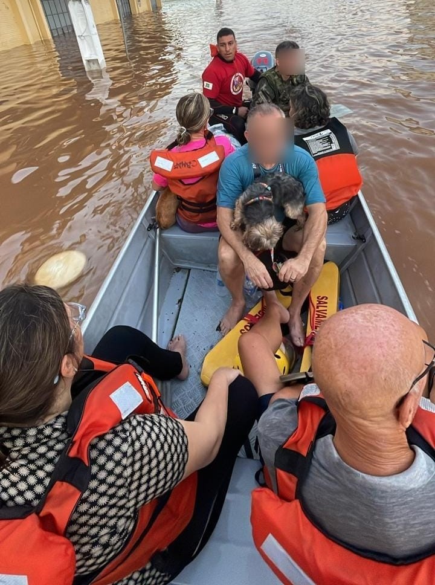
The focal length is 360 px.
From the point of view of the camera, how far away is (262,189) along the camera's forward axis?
6.44 feet

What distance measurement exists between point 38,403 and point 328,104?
2.61m

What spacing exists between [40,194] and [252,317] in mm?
3946

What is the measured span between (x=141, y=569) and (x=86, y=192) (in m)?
4.67

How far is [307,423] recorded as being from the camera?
102 centimetres

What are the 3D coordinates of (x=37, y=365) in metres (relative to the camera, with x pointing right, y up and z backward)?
(-0.42, -0.17, -0.84)

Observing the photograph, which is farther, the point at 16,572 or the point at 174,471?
the point at 174,471

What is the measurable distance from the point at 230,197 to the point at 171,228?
2.43 ft

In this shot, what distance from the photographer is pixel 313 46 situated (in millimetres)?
9875

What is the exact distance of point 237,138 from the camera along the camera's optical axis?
3869 mm

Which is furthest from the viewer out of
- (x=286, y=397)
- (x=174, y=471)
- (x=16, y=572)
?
(x=286, y=397)

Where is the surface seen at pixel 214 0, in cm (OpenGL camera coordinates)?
(-16, 1669, -2086)

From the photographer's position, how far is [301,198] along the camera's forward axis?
2000 mm

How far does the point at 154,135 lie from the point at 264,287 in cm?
513

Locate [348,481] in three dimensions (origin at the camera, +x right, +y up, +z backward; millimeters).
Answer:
(291, -420, -811)

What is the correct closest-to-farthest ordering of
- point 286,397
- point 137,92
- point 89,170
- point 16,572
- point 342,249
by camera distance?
point 16,572 → point 286,397 → point 342,249 → point 89,170 → point 137,92

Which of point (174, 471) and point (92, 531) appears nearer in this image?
point (92, 531)

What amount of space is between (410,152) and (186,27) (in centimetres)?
1337

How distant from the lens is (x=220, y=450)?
139 centimetres

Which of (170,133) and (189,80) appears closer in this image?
(170,133)

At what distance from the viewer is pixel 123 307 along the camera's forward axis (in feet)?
7.38

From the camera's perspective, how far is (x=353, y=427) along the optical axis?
2.53ft

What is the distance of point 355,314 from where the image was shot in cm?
81
